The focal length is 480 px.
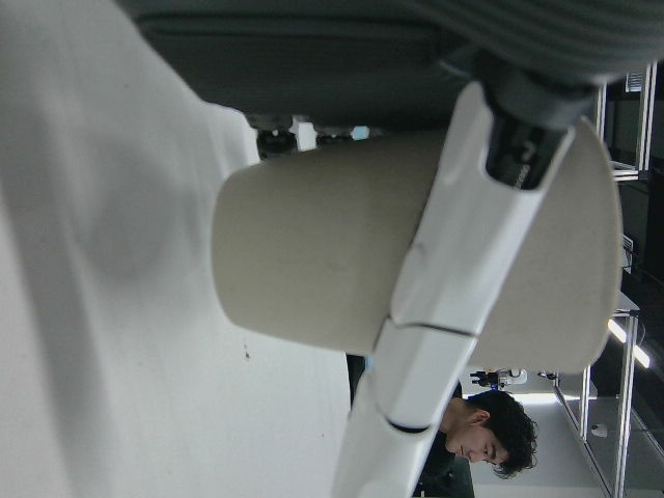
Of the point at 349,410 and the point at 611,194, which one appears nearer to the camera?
the point at 611,194

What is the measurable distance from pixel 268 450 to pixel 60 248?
219 mm

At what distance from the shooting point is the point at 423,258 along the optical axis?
0.087 m

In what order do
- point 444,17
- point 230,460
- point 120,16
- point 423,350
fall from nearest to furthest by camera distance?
point 444,17, point 423,350, point 120,16, point 230,460

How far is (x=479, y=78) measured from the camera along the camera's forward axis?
0.076 metres

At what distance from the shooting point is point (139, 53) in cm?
18.5

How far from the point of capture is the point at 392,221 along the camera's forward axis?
0.353 ft

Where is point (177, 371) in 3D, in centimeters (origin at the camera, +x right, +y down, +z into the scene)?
(-6.6, 5.3, 20.3)

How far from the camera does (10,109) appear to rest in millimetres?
125

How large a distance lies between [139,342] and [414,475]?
0.114 metres

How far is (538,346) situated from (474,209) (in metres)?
0.047

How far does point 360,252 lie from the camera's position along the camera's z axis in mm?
110

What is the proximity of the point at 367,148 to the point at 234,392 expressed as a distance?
0.187 meters

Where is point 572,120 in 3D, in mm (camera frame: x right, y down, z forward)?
(36, -19, 72)

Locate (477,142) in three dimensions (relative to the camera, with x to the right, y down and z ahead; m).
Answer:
(0.023, -0.017, 0.076)

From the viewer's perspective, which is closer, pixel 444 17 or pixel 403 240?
pixel 444 17

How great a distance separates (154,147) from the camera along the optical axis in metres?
0.192

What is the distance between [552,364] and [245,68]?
92 millimetres

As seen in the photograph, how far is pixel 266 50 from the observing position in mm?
80

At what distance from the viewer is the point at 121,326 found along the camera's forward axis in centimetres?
16.7

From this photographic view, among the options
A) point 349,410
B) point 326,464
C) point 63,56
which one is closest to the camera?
point 63,56

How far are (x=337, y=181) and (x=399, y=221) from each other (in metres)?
0.019
